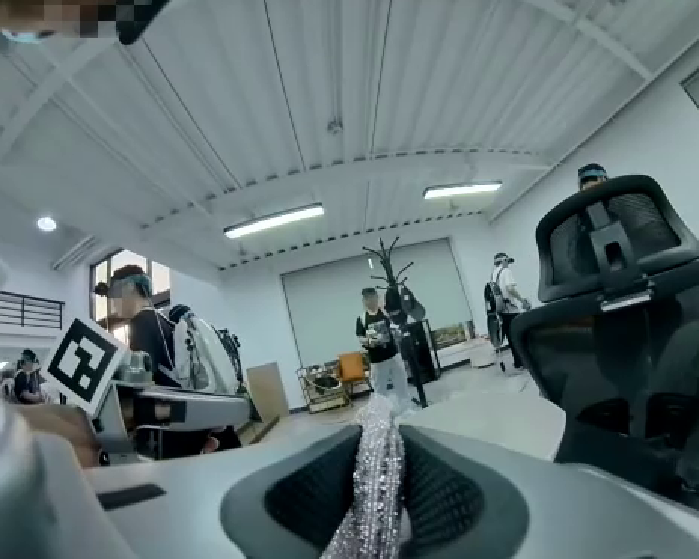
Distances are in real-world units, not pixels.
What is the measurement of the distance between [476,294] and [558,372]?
14.048 ft

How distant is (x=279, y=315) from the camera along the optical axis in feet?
13.79

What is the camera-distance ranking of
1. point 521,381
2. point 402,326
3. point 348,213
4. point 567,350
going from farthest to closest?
1. point 348,213
2. point 521,381
3. point 402,326
4. point 567,350

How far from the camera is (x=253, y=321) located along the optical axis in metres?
4.18

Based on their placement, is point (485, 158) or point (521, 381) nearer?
point (521, 381)

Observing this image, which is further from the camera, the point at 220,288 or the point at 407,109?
the point at 220,288

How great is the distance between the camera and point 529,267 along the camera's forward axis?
3.46 m

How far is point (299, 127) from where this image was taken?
191.4 centimetres

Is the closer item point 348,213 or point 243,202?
point 243,202

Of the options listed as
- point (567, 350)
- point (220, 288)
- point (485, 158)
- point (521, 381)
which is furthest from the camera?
point (220, 288)

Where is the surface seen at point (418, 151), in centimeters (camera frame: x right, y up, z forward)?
(75.4, 152.5, 247.0)

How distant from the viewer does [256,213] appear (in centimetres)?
302.3

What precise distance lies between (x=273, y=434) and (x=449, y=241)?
186.01 inches

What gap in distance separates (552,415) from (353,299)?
4.10 m

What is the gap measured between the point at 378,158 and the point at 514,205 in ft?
9.65

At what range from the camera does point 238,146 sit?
6.391 ft

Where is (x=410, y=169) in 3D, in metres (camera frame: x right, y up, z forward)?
(0.672, 1.295, 2.504)

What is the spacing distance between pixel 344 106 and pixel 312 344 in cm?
363.0

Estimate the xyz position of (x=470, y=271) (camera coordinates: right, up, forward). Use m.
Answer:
(2.439, 0.209, 4.220)

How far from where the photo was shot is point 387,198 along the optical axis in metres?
3.40

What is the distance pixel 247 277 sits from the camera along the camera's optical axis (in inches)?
172.44

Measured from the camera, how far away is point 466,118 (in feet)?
6.59

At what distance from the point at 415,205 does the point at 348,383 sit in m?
3.23
